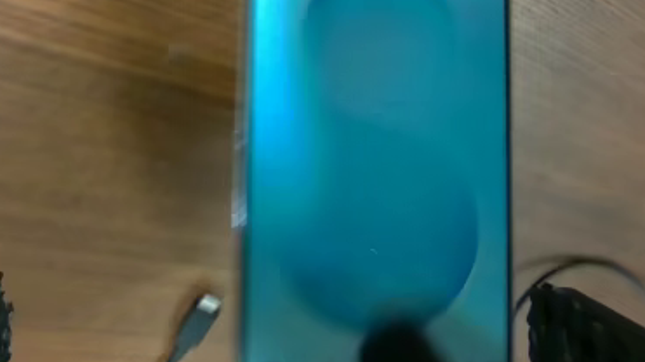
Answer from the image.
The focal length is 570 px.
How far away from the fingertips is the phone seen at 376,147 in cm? 4.9 centimetres
